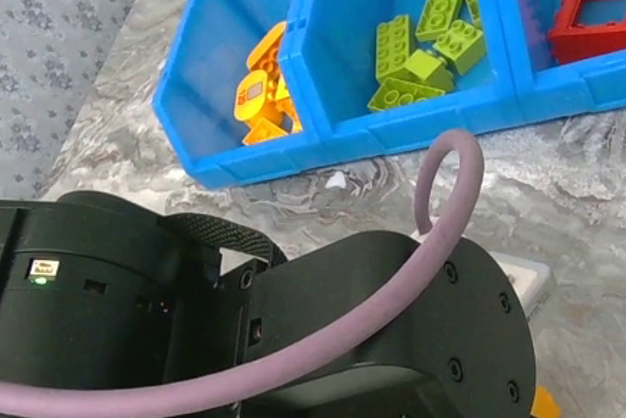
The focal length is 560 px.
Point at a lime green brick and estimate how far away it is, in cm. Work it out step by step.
Position in the image: (463, 46)
Opposite edges: (450, 31), (478, 61)
Size in the image = √((478 - 450)² + (61 - 31)²) = 41 px
True size ≈ 3.5 cm
Distance = focal length × true size / size in the image = 560 × 3.5 / 41 = 47.8 cm
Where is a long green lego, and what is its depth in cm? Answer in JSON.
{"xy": [395, 42], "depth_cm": 48.7}
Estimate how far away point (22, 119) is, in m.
0.82
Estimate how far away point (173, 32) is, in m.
0.78
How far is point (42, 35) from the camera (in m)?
0.84
